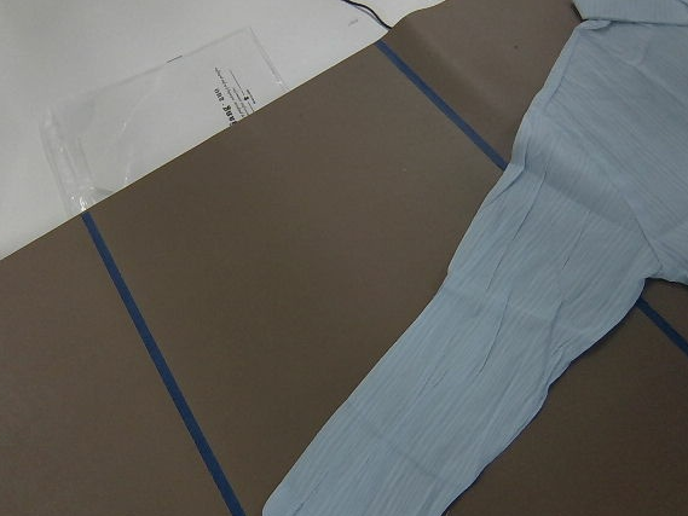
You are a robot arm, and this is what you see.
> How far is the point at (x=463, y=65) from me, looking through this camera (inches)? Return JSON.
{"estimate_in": 25.9}
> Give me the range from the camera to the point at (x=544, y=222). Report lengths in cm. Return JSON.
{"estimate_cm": 55.4}
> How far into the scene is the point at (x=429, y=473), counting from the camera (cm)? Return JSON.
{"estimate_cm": 46.5}
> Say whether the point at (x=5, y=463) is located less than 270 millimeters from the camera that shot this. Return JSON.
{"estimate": false}
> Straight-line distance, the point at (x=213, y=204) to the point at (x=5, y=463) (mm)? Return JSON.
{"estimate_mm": 316}
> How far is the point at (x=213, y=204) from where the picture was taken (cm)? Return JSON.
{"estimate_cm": 61.3}
